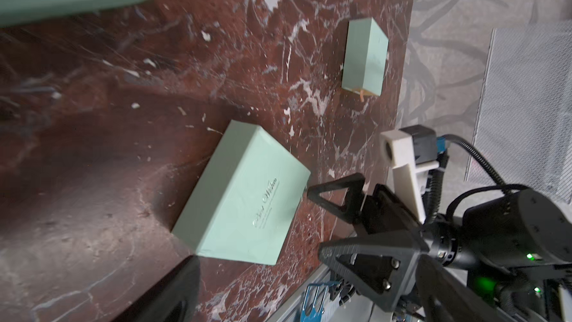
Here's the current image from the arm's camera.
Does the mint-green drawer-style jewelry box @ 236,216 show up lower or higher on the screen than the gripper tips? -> Higher.
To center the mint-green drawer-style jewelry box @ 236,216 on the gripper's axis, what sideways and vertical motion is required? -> Left: 0.051 meters; down: 0.028 meters.
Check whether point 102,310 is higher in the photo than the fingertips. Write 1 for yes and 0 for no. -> 0.
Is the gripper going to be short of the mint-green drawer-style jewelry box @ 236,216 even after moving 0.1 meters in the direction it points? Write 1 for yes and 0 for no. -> 0
